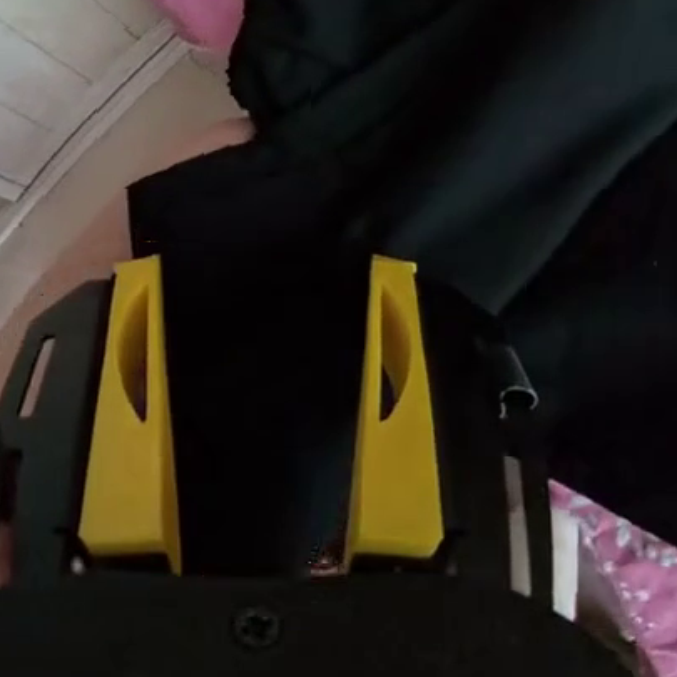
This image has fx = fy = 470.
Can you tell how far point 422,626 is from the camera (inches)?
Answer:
About 2.0 inches.
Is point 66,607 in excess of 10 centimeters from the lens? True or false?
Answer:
False.
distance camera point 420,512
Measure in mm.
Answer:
About 70 millimeters.
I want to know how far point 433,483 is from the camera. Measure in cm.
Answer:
About 7.3 centimeters.
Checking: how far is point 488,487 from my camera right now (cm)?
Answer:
About 7.4 centimeters.
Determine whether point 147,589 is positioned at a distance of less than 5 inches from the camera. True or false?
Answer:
True.
